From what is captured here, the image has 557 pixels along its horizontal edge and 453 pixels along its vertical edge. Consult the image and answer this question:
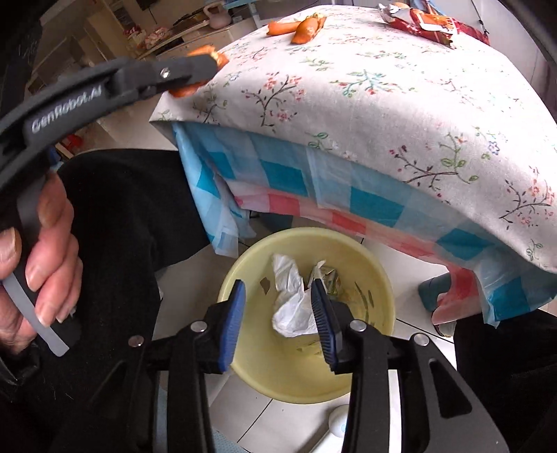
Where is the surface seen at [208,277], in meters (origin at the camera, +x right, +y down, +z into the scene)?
(-0.186, 0.116, 0.543)

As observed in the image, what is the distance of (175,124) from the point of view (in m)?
0.222

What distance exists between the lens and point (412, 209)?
0.551 feet

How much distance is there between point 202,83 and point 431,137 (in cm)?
13.7

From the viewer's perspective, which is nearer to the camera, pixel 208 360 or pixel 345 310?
pixel 208 360

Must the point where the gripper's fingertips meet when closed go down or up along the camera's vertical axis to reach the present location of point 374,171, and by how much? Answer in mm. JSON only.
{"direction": "up", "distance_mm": 86}

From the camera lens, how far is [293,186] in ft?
0.835

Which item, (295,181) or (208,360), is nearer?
(208,360)

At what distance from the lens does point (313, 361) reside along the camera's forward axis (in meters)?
0.365

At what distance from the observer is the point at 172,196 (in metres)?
0.258

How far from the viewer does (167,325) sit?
1.685 ft

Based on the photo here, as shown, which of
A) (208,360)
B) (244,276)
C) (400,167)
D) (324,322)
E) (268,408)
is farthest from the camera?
(268,408)

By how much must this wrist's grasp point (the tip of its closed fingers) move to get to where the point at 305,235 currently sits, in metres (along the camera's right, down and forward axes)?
(0.033, -0.035, 0.139)

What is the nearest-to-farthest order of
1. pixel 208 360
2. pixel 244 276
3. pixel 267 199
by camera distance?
pixel 208 360 < pixel 244 276 < pixel 267 199

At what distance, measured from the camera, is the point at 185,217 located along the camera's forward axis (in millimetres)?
285

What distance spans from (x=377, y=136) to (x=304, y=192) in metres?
0.144

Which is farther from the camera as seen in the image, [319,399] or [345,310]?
[319,399]

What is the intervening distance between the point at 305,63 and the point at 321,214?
8.82 inches

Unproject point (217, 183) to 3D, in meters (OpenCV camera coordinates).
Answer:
(-0.098, -0.080, 0.325)

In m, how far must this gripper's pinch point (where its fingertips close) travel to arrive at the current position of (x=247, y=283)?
0.186

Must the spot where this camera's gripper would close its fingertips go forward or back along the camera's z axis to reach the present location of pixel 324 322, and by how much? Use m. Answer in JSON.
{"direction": "back", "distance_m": 0.041}

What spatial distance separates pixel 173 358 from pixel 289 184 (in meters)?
0.227

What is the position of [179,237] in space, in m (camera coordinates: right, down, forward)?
(-0.141, 0.005, 0.283)

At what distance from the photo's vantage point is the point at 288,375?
0.269 m

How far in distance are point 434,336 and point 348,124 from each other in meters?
0.508

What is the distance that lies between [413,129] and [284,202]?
0.825 ft

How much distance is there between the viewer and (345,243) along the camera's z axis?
250 millimetres
